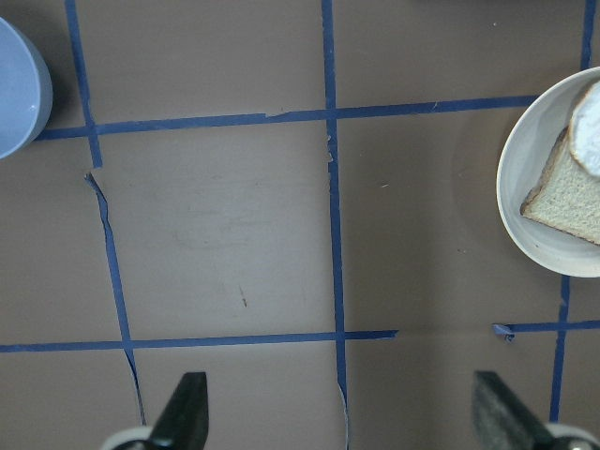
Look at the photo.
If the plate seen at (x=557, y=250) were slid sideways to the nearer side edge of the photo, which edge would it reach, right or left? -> right
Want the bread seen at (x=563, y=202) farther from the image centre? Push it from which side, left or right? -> left
